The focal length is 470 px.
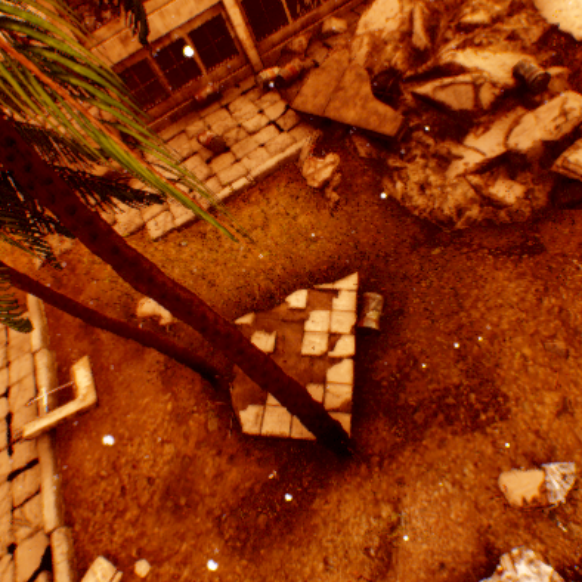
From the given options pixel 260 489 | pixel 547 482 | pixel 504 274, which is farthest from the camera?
pixel 504 274

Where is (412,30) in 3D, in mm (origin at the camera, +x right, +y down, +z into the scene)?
(3625, -7794, 13378)

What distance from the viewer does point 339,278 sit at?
11.5 metres

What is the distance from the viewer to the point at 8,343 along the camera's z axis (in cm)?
1422

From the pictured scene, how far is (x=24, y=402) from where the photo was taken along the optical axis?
1265 cm

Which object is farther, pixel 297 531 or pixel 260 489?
pixel 260 489

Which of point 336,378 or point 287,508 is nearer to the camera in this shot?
point 287,508

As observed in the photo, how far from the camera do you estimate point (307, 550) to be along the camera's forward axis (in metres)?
8.34

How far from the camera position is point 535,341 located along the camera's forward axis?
8.92 metres

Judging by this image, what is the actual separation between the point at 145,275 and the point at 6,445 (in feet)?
31.4

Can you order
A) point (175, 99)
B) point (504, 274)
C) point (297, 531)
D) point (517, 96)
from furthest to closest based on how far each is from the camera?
1. point (175, 99)
2. point (517, 96)
3. point (504, 274)
4. point (297, 531)

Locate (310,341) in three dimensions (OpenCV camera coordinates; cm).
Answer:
(41, 102, 1018)

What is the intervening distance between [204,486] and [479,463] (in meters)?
5.07

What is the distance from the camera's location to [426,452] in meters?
8.58

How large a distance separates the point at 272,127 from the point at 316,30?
5.22m

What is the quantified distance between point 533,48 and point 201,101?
10.5m

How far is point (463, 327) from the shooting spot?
9.70 metres

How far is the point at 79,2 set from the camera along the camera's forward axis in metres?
17.9

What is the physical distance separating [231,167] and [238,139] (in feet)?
4.63

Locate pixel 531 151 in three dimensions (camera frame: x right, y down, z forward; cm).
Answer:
(534, -315, 1033)

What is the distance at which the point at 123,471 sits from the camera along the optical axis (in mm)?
10668

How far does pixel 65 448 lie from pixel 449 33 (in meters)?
14.3

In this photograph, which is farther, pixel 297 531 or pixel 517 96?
pixel 517 96
